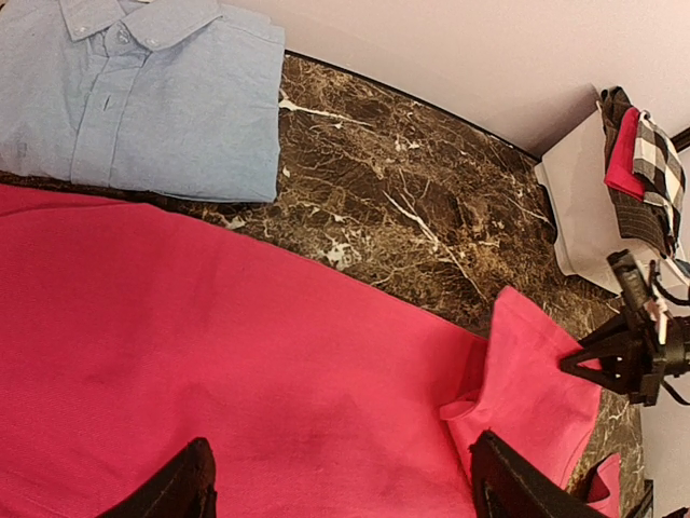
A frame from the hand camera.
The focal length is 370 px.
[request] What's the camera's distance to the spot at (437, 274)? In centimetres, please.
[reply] 36.3
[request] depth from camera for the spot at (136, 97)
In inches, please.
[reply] 9.0
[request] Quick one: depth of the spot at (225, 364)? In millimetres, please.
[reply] 226
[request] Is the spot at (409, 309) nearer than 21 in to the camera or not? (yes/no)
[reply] Yes
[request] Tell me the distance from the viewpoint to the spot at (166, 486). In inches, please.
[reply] 2.5
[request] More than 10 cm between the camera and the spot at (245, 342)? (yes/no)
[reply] Yes
